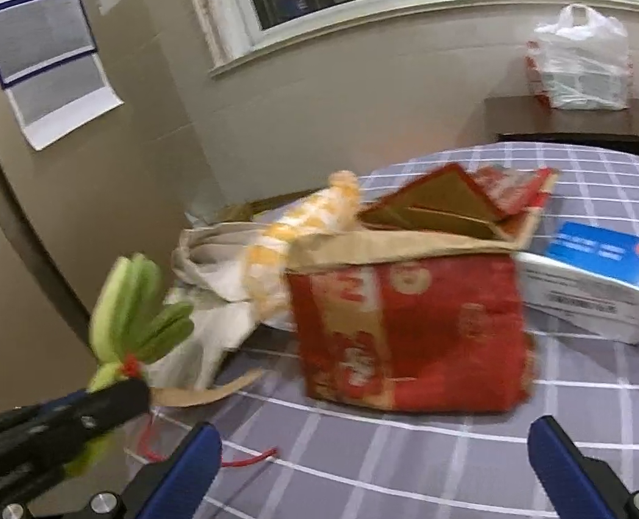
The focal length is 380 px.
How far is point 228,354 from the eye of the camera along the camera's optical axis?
0.814 feet

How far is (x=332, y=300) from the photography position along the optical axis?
0.555 ft

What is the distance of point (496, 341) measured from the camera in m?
0.150

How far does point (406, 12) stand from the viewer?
887 mm

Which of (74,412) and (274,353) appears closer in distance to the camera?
(74,412)

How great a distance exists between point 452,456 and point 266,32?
4.636 ft

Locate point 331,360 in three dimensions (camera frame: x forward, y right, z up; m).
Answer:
(0.178, 0.006, -0.049)

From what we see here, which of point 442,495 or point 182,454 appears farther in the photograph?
point 442,495

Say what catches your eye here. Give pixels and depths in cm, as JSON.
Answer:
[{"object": "torn red paper bag", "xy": [405, 329], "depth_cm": 16.2}, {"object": "blue-and-white tissue pack", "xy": [614, 280], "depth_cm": 13.3}, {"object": "grey checked tablecloth", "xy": [491, 518], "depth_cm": 10.8}, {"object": "sprig", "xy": [131, 304], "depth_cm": 17.1}]

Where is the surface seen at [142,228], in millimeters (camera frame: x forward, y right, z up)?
(913, -466, 94)

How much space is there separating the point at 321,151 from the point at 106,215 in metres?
0.727

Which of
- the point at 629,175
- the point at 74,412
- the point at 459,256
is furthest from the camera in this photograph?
the point at 629,175

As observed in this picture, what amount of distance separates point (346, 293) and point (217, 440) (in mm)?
87

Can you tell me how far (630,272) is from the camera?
0.515 feet

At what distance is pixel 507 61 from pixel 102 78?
109.0 centimetres

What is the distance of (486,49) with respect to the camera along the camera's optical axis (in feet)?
2.886

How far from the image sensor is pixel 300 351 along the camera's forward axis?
190 millimetres

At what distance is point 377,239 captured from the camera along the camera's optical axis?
0.545 ft
